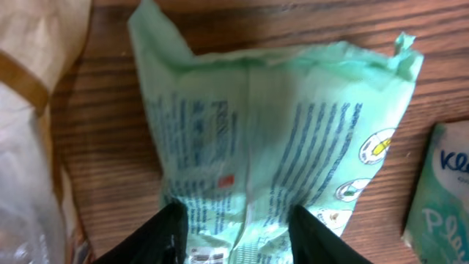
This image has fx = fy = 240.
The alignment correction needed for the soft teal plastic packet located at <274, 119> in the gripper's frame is 13 mm to the right and 43 mm up.
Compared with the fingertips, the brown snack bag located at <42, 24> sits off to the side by 58 mm to the left.
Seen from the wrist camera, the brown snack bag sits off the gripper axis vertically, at 70 mm up.
